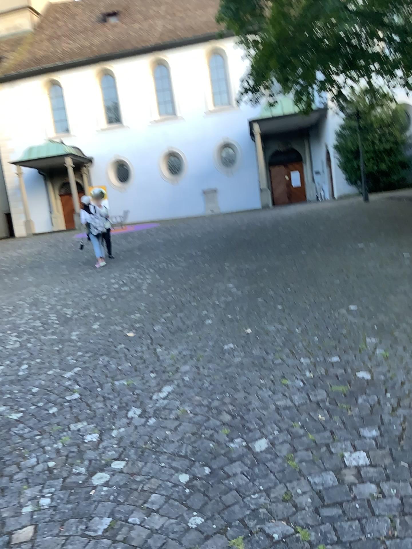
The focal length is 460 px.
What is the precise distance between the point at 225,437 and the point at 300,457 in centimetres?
44

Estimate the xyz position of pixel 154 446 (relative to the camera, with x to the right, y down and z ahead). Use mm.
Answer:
(-273, 961, 2473)

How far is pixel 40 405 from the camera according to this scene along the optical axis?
10.6 ft

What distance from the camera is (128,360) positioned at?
12.5 feet

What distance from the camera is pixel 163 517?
6.33ft

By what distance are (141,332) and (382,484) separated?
116 inches

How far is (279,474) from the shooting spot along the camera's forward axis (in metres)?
2.07

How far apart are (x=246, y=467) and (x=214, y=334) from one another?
78.1 inches

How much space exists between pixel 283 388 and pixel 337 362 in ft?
1.54

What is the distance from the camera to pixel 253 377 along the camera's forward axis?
3.10m

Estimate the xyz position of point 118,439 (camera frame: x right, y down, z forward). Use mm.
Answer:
(-495, 974, 2600)

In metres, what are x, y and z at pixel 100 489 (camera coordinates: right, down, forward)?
(-0.50, 1.05, 2.18)

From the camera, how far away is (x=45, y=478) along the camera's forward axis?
2346mm

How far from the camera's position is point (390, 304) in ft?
13.5

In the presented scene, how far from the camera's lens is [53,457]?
253 centimetres

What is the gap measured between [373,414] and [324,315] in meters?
1.75

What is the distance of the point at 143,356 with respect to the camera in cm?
387
